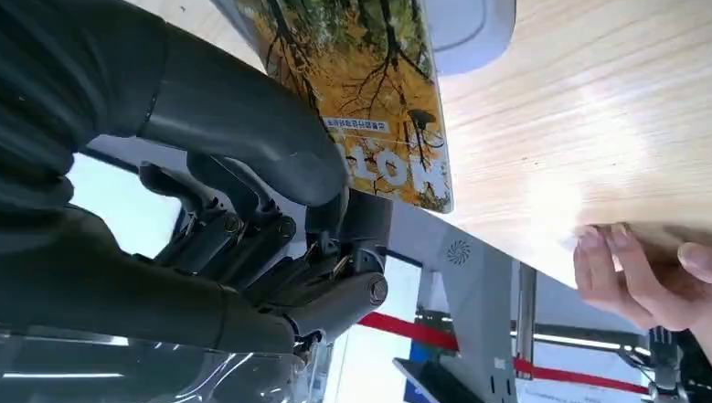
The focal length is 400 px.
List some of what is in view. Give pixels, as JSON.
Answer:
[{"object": "glossy card", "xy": [364, 93]}]

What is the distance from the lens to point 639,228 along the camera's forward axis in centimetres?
30.5

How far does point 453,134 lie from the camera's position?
0.727ft

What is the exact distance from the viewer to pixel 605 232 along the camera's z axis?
315 millimetres

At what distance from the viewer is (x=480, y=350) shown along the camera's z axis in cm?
123.0
